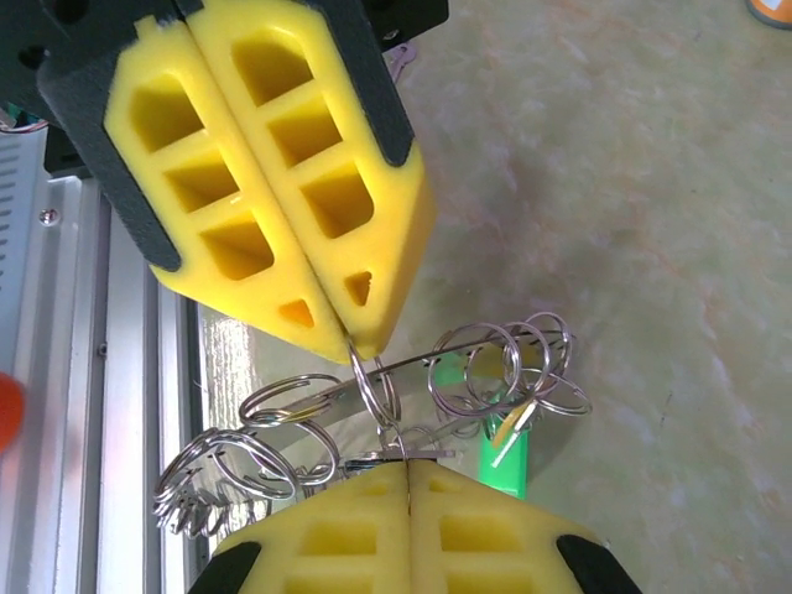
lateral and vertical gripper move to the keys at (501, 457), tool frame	1.7 inches to the right and 3.3 inches down
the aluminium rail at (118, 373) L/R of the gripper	left
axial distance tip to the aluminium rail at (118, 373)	5.8 inches
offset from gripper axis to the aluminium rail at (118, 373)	6.0 inches to the left and 2.8 inches down
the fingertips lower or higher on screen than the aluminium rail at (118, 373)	lower
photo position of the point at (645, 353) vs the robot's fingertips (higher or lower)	higher
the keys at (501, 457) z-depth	8.5 inches
